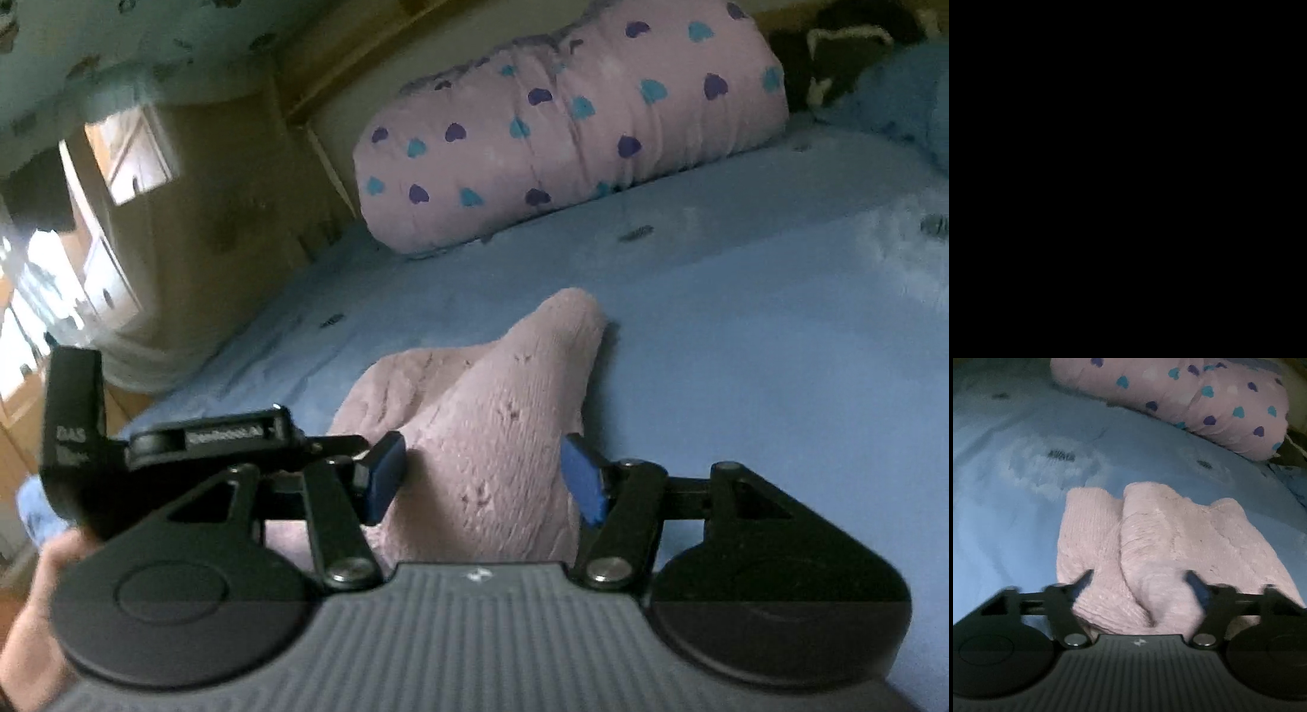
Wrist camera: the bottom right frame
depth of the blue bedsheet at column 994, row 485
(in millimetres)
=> 219 millimetres
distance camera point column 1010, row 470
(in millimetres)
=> 246 millimetres
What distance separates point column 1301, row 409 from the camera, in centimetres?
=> 86.9 centimetres
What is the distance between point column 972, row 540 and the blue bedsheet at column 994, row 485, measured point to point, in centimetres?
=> 8.4 centimetres
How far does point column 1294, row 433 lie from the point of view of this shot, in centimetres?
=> 87.0 centimetres
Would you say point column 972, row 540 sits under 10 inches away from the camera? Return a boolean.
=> true
